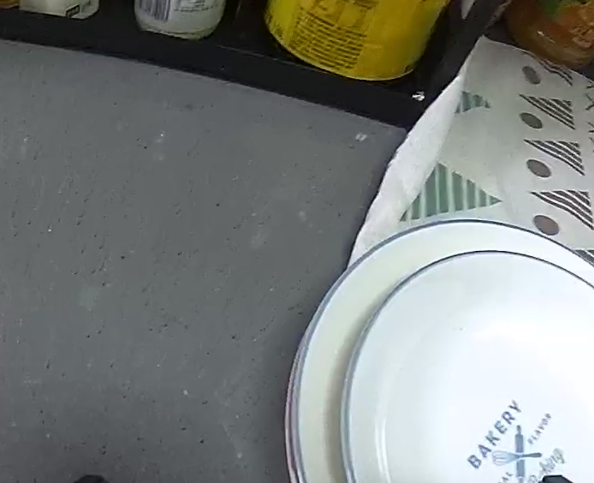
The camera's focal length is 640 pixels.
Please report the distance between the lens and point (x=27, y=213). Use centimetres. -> roughly 29 cm
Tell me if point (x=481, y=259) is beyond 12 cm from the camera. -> yes
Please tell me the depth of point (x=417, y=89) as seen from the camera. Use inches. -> roughly 14 in
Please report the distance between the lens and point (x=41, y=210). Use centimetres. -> roughly 29 cm
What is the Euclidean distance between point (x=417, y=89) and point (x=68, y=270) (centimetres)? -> roughly 22 cm
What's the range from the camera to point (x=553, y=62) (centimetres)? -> roughly 46 cm
